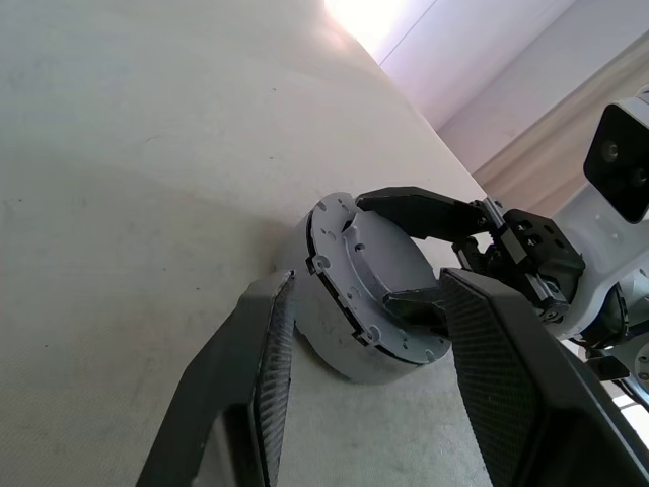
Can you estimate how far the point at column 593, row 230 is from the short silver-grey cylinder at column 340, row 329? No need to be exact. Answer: 0.13m
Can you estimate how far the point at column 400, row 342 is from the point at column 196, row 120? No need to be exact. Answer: 0.17m
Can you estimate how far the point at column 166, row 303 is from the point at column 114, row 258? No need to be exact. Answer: 0.03m
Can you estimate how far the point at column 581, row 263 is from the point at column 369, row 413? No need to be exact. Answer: 0.12m
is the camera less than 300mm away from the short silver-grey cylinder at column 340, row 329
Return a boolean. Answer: True
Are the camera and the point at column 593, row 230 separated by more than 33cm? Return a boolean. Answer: False
